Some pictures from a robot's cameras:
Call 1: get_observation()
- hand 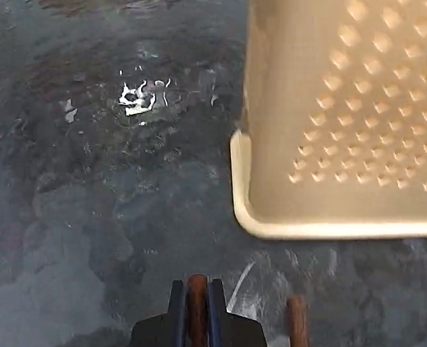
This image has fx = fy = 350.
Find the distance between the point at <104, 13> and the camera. 28.2 cm
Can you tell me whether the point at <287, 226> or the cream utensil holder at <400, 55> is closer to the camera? The cream utensil holder at <400, 55>
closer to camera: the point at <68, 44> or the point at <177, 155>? The point at <177, 155>
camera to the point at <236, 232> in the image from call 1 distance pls 15.2 cm
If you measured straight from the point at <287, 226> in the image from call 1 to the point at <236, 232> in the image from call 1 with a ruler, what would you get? 2.2 cm
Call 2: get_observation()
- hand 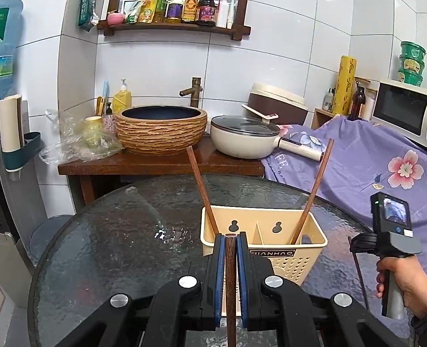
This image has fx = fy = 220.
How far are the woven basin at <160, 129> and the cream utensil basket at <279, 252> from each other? 63.4 cm
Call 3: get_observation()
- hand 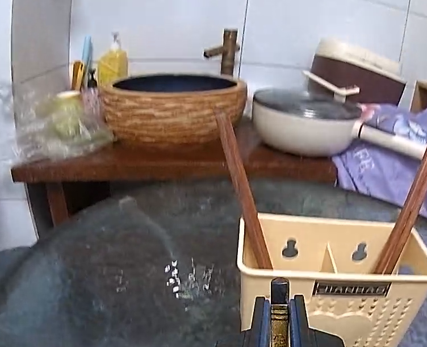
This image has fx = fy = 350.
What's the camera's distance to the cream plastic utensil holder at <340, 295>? 20.9 cm
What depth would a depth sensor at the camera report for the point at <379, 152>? 79.5 cm
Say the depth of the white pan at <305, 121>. 77.7 cm
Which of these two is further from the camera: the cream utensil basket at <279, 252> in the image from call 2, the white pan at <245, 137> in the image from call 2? The white pan
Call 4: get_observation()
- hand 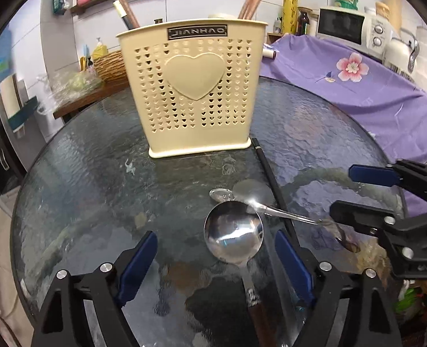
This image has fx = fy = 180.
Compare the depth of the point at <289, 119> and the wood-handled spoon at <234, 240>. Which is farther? The point at <289, 119>
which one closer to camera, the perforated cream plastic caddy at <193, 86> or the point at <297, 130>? The perforated cream plastic caddy at <193, 86>
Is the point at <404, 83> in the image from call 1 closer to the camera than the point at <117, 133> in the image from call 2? Yes
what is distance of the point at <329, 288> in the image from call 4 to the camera 5.0 cm
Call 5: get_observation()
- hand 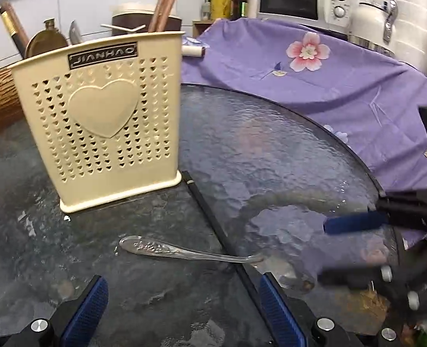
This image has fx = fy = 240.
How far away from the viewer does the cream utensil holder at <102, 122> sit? 18.0 cm
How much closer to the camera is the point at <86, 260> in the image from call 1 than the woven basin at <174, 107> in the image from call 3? 62.7 cm
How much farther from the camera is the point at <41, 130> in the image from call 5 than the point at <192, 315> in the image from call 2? 9.6 cm
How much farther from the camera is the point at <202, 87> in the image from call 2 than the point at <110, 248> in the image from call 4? 99.7 cm
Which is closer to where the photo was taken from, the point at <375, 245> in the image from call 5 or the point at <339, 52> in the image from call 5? The point at <375, 245> in the image from call 5
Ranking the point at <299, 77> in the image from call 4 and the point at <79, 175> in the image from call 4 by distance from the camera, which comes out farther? The point at <299, 77> in the image from call 4
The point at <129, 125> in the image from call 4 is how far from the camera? 29.3 cm
